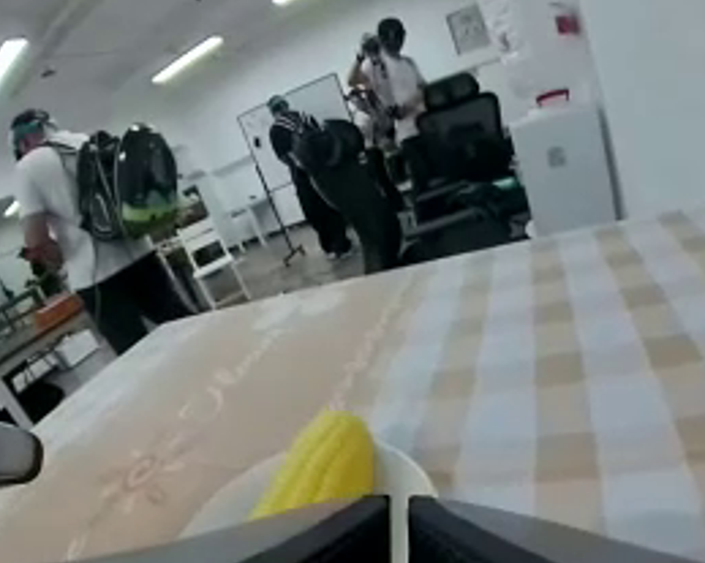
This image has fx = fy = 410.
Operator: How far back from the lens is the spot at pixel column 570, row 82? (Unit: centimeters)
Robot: approx. 102.5 centimeters
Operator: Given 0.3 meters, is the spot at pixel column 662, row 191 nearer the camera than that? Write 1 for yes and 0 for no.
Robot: 0
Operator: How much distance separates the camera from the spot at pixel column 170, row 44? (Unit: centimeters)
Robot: approx. 380.7 centimeters
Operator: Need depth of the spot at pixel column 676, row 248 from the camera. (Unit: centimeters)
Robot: approx. 28.8 centimeters
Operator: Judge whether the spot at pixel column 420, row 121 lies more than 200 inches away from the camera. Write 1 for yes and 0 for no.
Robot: 0
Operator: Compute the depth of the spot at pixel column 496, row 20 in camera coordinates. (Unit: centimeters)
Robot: approx. 108.6 centimeters
